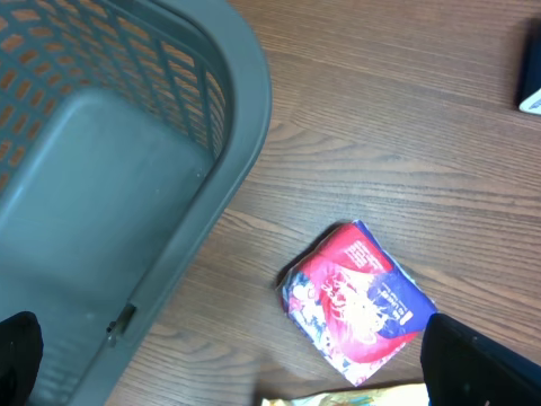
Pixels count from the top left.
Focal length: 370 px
- Planning a pinch grasp: is the packet at column 355, row 303 narrower than the 200 millimeters finger gap?
- yes
